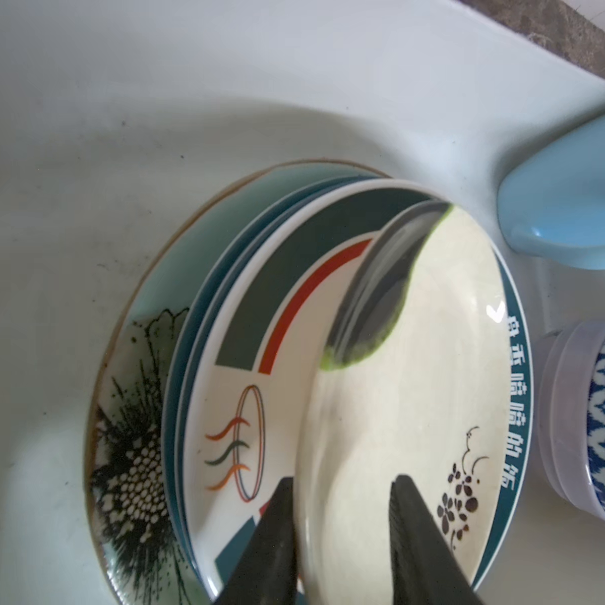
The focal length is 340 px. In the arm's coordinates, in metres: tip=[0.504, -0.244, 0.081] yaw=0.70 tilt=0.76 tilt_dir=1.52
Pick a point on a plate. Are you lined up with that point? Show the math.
Plate: at (421, 389)
Where the gripper would land, going straight down: (288, 456)
Offset right in the image ≈ 0.044 m
Offset up in the image ≈ 0.022 m
Image right, in the arm's axes = (cos(yaw), sin(yaw)) = (cos(0.70), sin(0.70)) = (0.765, 0.644)
Image up, in the arm's axes = (-sin(yaw), cos(yaw)) = (-0.644, 0.765)
Move = offset right × image right + offset up × image up = 0.044 × (0.765, 0.644) + 0.022 × (-0.644, 0.765) = (0.019, 0.045) m
Goal = tip + move = (0.504, -0.244) + (0.019, 0.045) = (0.523, -0.199) m
Distance to move = √(0.019² + 0.045²) = 0.049 m
Lined up (within 0.02 m)? 0.049 ≥ 0.02, so no
